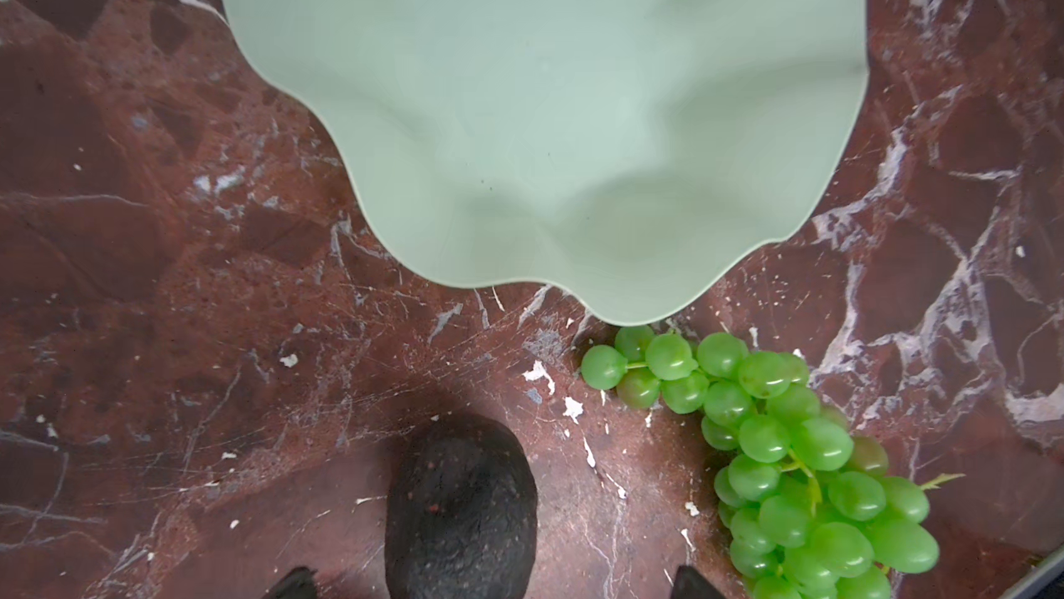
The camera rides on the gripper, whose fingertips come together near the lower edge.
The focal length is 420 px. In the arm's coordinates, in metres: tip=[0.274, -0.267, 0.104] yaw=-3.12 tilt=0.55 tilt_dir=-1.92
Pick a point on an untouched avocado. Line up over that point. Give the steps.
Untouched avocado: at (458, 548)
Where the gripper would land: (460, 528)
Error right in the image ≈ 0.000 m
Error up in the image ≈ -0.006 m
Image right, in the arm's axes = (cos(yaw), sin(yaw)) = (cos(-3.12), sin(-3.12)) = (-1.000, -0.022)
Image up, in the arm's axes = (-sin(yaw), cos(yaw)) = (0.022, -1.000)
Move = error right × image right + error up × image up = 0.000 × (-1.000, -0.022) + (-0.006) × (0.022, -1.000) = (0.000, 0.006) m
Target = tip + move = (0.274, -0.267) + (0.000, 0.006) = (0.274, -0.261) m
Length of the move = √(0.000² + 0.006²) = 0.006 m
Lined up before the move (within 0.02 m)? 0.006 < 0.02, so yes
